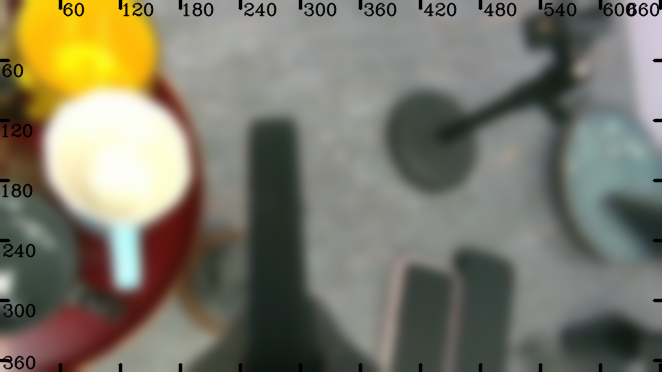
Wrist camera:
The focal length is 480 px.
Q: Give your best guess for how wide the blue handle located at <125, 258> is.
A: 1.7 centimetres
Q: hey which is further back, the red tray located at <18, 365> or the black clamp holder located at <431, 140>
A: The black clamp holder
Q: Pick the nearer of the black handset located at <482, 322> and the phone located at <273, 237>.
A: The phone
